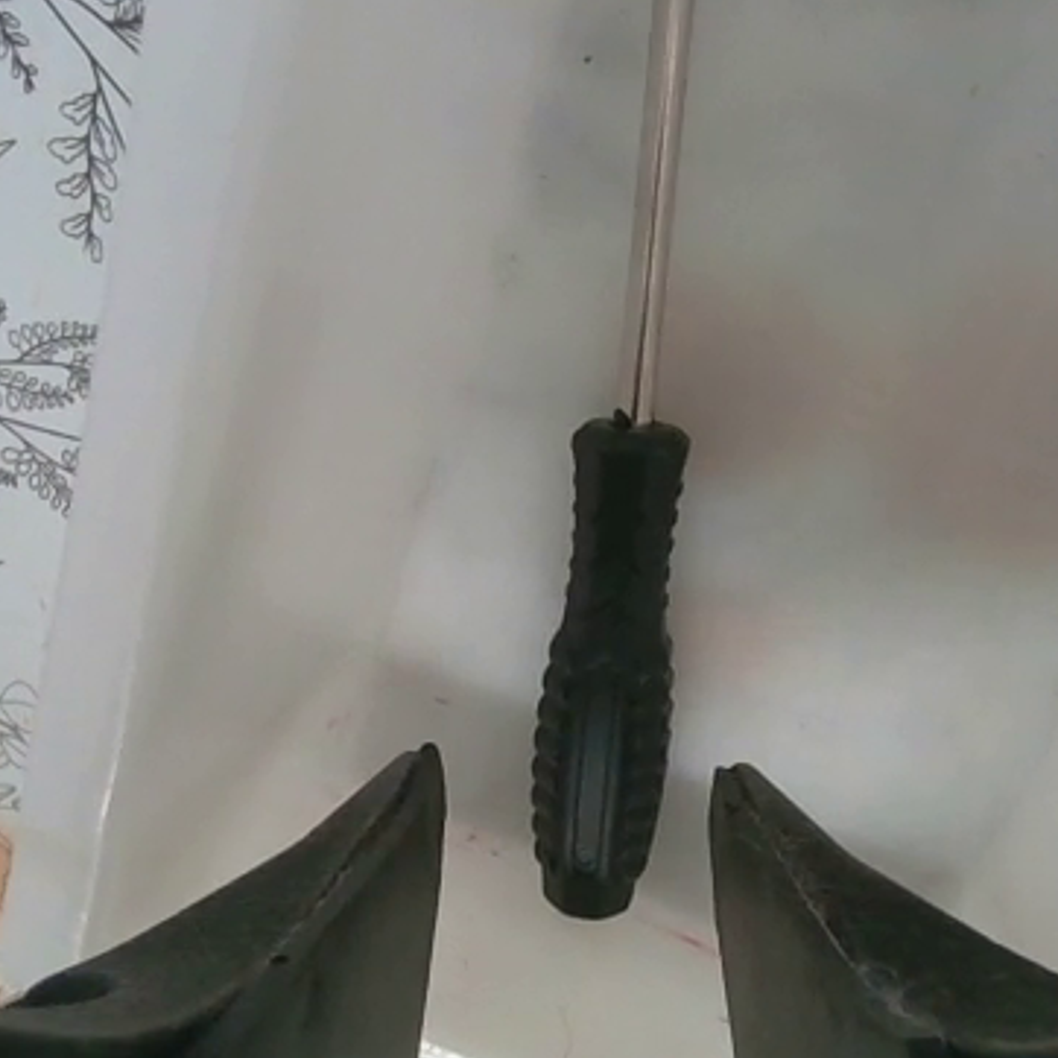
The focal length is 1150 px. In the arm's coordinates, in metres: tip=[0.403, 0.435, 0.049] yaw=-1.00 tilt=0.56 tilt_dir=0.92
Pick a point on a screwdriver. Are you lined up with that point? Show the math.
Screwdriver: at (606, 670)
Spot straight below the gripper: (592, 746)
Gap right in the picture ≈ 0.001 m
Gap up in the picture ≈ 0.011 m
Picture right, in the arm's axes = (cos(yaw), sin(yaw)) = (cos(-1.00), sin(-1.00)) = (0.540, -0.841)
Picture up, in the arm's axes = (-sin(yaw), cos(yaw)) = (0.841, 0.540)
Move = gap right × picture right + gap up × picture up = 0.001 × (0.540, -0.841) + 0.011 × (0.841, 0.540) = (0.010, 0.005) m
Target = tip + move = (0.403, 0.435) + (0.010, 0.005) = (0.413, 0.440) m
Length of the move = √(0.010² + 0.005²) = 0.011 m
Lined up (within 0.02 m)? 0.011 < 0.02, so yes
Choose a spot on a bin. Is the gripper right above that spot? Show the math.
Bin: at (1050, 378)
Spot straight below the gripper: (592, 746)
Gap right in the picture ≈ 0.056 m
Gap up in the picture ≈ 0.051 m
Picture right, in the arm's axes = (cos(yaw), sin(yaw)) = (cos(-1.00), sin(-1.00)) = (0.540, -0.841)
Picture up, in the arm's axes = (-sin(yaw), cos(yaw)) = (0.841, 0.540)
Move = gap right × picture right + gap up × picture up = 0.056 × (0.540, -0.841) + 0.051 × (0.841, 0.540) = (0.073, -0.020) m
Target = tip + move = (0.403, 0.435) + (0.073, -0.020) = (0.476, 0.415) m
Length of the move = √(0.073² + (-0.020)²) = 0.076 m
Lined up (within 0.02 m)? 0.076 ≥ 0.02, so no
